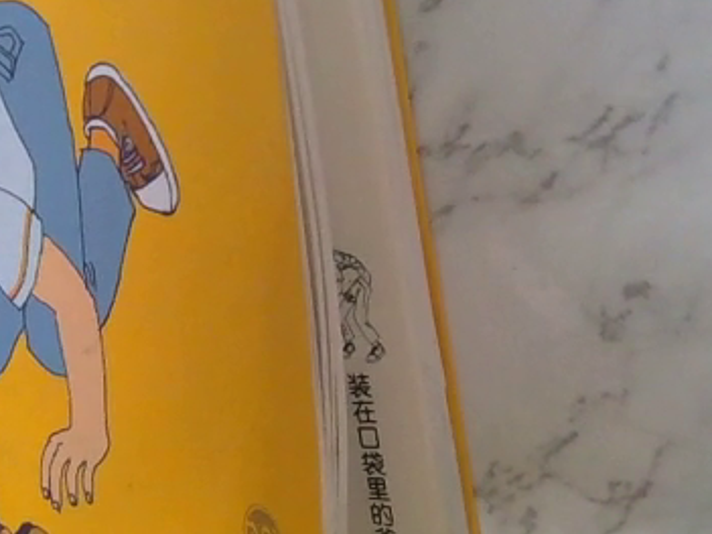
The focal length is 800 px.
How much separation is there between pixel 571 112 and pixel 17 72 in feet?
0.272

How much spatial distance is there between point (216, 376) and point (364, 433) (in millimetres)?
23

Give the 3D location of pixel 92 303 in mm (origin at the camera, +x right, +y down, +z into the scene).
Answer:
(-41, 6, 119)

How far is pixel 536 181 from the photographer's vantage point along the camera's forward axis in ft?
0.321

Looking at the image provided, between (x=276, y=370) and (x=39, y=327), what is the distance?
45 millimetres

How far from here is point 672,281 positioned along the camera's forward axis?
92 millimetres

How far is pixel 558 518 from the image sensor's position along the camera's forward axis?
0.100m

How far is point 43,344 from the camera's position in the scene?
0.409ft

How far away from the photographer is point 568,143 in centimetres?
9.6

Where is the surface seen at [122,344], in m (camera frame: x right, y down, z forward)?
(-0.035, 0.012, 0.118)

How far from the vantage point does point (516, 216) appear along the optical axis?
0.326ft

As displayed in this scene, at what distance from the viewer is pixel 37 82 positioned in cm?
12.0

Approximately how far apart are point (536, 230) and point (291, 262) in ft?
0.103

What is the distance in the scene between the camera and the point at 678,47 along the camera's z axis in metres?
0.089

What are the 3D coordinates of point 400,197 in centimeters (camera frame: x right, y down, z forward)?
(0.5, -0.9, 10.0)

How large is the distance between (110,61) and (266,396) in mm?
53

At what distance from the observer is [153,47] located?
110mm

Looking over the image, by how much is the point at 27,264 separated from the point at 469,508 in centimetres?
7.8
